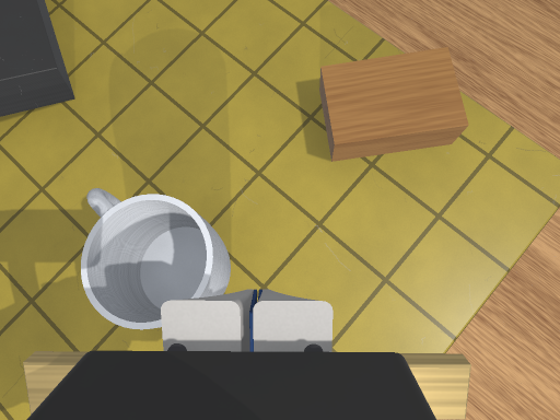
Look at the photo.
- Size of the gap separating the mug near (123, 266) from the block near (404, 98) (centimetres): 9.4
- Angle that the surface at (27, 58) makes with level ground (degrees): 13
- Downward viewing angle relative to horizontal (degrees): 76
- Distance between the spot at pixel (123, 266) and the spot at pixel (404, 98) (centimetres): 21.2
